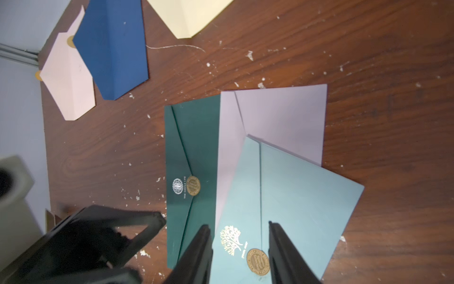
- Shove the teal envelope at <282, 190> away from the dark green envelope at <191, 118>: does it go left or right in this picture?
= right
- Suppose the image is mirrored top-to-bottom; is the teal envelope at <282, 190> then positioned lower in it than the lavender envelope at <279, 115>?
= no
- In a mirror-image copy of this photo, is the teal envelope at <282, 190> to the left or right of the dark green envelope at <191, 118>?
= left
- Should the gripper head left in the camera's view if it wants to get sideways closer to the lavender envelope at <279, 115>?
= no
